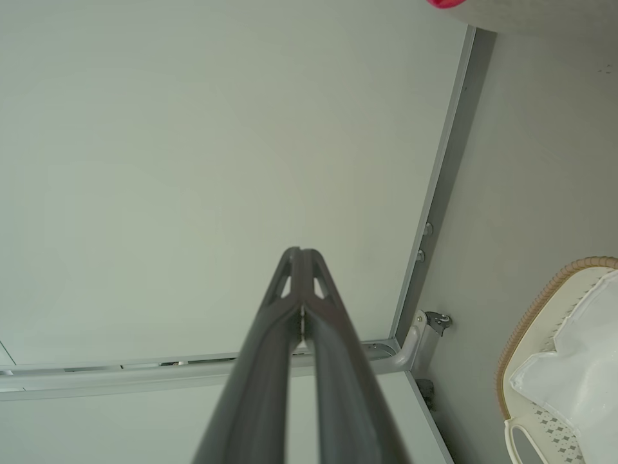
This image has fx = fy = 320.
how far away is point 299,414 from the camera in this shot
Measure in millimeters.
782 mm
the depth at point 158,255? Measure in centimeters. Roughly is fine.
77 cm
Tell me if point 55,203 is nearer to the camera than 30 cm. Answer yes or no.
no
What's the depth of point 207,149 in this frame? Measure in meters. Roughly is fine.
0.66 m
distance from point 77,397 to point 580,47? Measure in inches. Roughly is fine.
50 in
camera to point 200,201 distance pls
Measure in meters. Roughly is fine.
0.72 m
